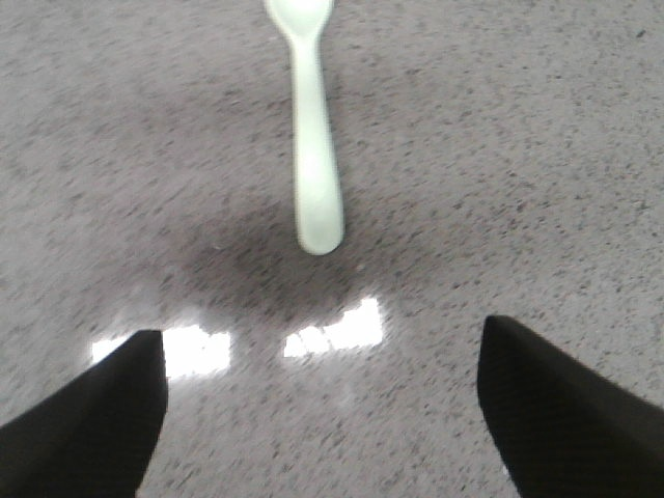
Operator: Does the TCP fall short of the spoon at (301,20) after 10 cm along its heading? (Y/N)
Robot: Y
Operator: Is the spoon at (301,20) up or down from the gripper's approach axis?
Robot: up
